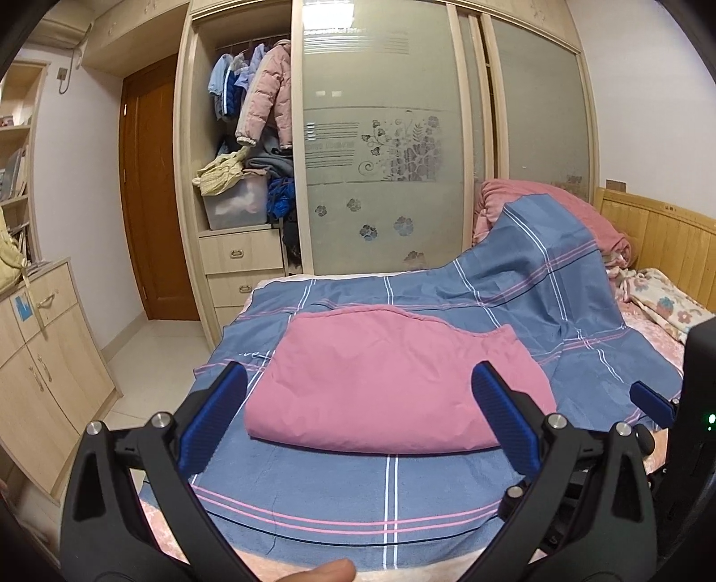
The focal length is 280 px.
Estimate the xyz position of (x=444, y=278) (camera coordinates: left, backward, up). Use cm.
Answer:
(-35.0, -109.9, 2.9)

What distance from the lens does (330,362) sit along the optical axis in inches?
19.60

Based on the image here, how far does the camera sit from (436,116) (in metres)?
1.11

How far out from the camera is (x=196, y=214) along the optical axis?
1.21 metres

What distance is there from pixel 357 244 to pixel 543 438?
1272 millimetres

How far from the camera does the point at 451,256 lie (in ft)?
4.54

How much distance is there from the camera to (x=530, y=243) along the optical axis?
0.81 meters

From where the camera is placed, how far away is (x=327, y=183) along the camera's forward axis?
118.5 cm

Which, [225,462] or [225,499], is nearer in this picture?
[225,499]

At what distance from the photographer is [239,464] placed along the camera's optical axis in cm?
35.5

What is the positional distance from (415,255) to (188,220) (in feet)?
3.81

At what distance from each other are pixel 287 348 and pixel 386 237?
892mm

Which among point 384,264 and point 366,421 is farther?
point 384,264

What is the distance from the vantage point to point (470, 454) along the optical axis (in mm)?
375

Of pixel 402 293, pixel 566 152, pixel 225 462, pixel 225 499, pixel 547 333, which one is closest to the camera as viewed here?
pixel 225 499

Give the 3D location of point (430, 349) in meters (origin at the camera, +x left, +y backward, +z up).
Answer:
(-0.144, -0.535, -0.129)

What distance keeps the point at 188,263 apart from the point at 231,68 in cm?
110.5

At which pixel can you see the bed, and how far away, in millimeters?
(394,497), 314 millimeters
